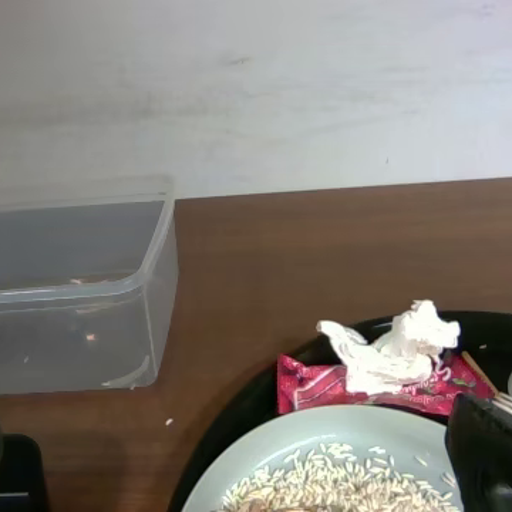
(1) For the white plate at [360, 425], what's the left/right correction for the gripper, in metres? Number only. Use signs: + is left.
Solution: -0.079
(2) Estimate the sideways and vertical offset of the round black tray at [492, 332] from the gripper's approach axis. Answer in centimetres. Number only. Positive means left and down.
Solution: -19.2, 12.2
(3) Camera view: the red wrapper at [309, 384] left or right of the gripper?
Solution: right
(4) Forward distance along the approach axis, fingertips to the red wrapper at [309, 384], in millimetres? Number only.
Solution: 164
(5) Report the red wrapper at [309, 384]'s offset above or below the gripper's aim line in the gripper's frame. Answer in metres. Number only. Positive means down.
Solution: 0.135
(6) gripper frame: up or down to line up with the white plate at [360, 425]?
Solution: down
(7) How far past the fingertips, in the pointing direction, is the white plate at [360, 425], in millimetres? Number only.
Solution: 130
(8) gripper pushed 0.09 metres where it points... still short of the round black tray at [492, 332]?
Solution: yep
